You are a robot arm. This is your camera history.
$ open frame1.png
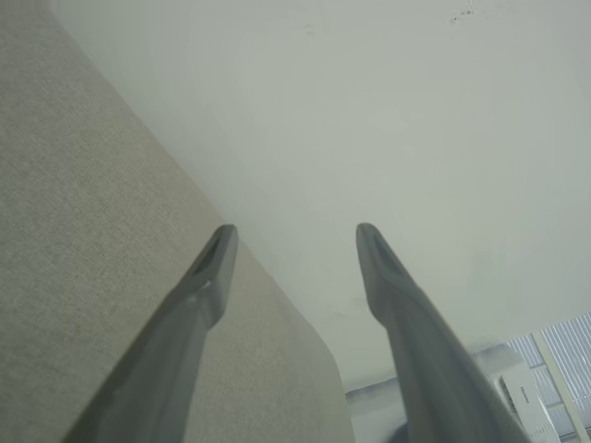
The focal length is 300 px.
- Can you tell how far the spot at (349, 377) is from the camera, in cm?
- 119.0cm.
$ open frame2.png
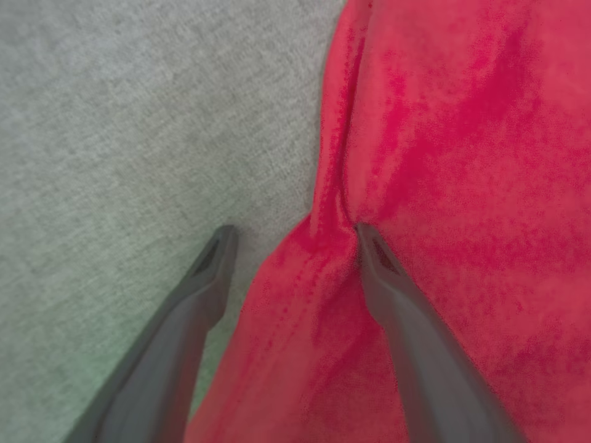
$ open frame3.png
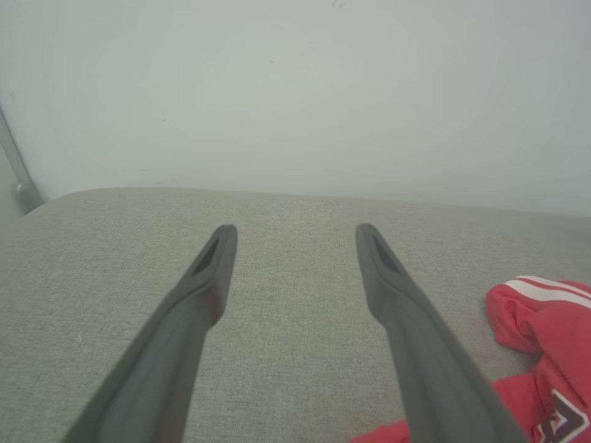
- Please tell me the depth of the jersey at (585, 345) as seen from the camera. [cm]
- 17.5cm.
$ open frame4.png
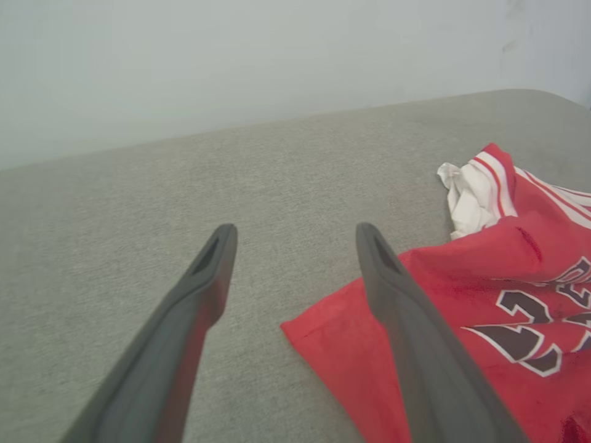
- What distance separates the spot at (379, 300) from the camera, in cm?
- 8.6cm.
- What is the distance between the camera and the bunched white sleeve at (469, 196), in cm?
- 26.9cm.
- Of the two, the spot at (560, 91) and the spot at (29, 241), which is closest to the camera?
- The spot at (29, 241).
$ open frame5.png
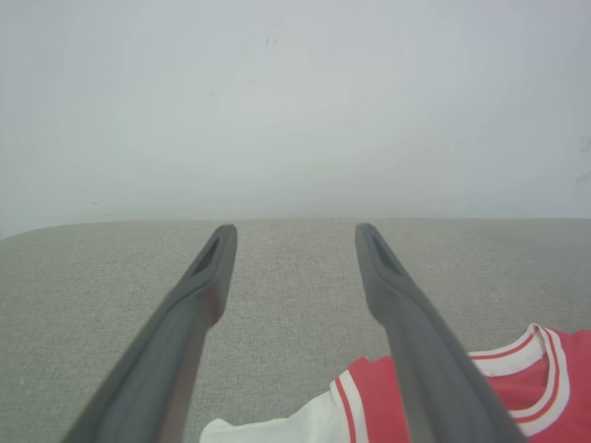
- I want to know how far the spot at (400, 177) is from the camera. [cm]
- 64.5cm.
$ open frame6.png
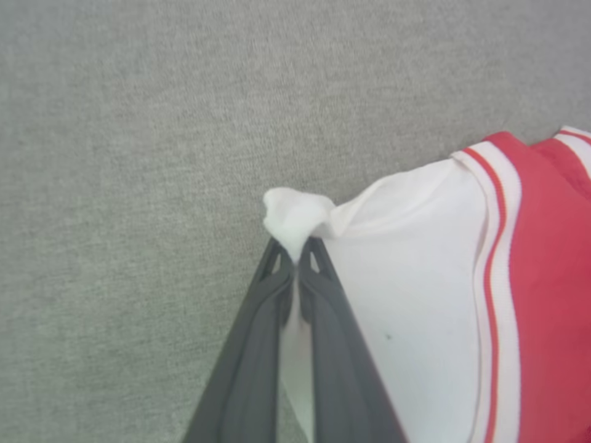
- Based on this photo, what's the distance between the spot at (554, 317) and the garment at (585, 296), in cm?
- 2.0cm.
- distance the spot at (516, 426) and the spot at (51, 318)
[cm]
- 20.3cm.
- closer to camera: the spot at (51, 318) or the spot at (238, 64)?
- The spot at (51, 318).
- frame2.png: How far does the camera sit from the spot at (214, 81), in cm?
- 8.0cm.
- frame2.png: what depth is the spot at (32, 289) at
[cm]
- 7.7cm.
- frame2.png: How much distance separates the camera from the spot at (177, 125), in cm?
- 8.0cm.
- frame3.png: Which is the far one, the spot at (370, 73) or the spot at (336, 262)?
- The spot at (370, 73).
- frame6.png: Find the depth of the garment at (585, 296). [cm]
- 13.1cm.
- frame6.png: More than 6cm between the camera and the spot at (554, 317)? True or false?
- True.
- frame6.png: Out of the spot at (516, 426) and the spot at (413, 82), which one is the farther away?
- The spot at (413, 82).
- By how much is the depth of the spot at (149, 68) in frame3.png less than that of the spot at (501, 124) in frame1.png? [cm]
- 9.7cm.
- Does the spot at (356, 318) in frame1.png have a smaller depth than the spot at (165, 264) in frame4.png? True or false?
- False.
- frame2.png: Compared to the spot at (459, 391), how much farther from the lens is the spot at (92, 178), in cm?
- 2.2cm.
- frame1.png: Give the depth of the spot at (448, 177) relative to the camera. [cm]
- 69.8cm.
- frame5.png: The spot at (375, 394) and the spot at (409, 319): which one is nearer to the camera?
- The spot at (409, 319).
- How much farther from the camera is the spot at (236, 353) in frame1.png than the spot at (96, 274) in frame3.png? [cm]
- 5.4cm.
